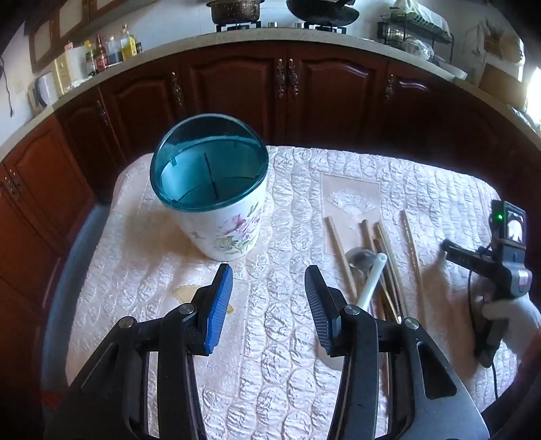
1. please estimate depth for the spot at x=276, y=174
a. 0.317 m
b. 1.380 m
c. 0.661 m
a
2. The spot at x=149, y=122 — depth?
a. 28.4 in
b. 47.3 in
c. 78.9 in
a
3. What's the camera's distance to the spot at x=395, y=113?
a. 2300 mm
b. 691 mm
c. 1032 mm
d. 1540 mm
b
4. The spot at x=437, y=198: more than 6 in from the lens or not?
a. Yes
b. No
a
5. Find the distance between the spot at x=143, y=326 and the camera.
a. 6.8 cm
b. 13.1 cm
a
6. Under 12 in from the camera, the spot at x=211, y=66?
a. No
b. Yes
a
